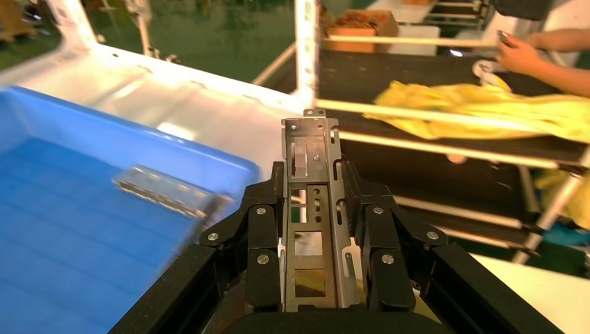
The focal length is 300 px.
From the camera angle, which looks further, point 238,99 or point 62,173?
point 238,99

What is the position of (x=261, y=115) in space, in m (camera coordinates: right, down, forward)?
(-0.067, -0.110, 0.599)

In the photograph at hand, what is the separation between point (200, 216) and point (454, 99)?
1139mm

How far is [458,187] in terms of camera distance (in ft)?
4.497

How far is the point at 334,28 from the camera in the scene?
203.9 centimetres

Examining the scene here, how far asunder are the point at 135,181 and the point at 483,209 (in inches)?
53.22

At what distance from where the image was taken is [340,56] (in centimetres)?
190.9

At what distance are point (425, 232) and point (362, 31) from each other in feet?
7.184

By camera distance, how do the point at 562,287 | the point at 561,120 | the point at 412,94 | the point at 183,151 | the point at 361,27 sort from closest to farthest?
the point at 183,151 < the point at 562,287 < the point at 561,120 < the point at 412,94 < the point at 361,27

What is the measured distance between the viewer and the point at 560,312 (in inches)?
22.35

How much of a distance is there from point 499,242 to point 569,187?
0.326 metres

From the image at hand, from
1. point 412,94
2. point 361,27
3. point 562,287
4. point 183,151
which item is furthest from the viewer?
point 361,27

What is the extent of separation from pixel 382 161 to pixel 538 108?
66.4cm

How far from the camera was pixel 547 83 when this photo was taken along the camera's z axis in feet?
3.534

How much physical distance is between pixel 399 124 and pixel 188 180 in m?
0.847

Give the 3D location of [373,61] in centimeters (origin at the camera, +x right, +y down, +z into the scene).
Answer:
(46.4, -65.3, 180.5)

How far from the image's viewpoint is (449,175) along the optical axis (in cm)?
142.8

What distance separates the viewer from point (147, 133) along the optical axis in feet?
1.164

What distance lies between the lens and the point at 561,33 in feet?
4.362

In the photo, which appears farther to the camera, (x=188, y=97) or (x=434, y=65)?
(x=434, y=65)

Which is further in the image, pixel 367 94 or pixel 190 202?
pixel 367 94

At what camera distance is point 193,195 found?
36.6cm

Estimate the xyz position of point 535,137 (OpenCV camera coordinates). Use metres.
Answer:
(0.787, -0.109, 0.984)
